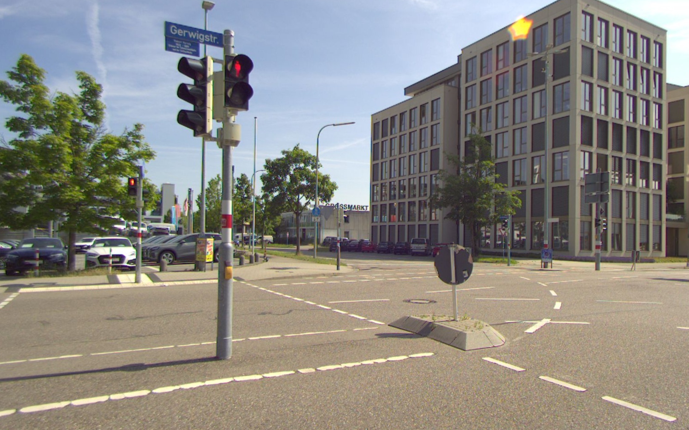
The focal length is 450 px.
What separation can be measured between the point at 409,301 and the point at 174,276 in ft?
27.8

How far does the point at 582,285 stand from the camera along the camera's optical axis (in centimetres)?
1383

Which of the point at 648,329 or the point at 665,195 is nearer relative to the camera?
the point at 648,329

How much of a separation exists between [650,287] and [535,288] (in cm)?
378

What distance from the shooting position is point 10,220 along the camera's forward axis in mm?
14475

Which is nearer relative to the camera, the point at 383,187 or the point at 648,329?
the point at 648,329

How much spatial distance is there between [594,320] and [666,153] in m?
71.0

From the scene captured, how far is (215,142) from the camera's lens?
508cm

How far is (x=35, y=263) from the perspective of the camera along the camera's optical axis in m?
14.7

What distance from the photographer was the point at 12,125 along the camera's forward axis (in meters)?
14.5

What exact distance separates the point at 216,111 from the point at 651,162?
61.3m

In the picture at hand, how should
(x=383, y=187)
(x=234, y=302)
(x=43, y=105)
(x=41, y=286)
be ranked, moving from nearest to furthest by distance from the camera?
(x=234, y=302), (x=41, y=286), (x=43, y=105), (x=383, y=187)

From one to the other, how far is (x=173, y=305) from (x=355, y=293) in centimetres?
415

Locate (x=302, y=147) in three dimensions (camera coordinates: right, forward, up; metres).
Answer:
(-3.06, 33.54, 4.76)

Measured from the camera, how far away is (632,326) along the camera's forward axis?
23.7ft

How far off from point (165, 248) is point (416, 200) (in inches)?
1944

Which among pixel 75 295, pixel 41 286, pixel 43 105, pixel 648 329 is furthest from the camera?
pixel 43 105

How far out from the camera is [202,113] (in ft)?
15.9

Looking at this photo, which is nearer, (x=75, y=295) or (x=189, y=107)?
(x=189, y=107)

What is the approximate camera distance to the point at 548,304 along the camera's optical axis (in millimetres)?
9516

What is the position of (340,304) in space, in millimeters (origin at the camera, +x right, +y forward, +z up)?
(-80, 9183, -1763)

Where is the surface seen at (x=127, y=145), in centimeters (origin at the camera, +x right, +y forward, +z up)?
(-765, 1630, 236)

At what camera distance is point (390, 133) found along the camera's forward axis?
75.3 meters
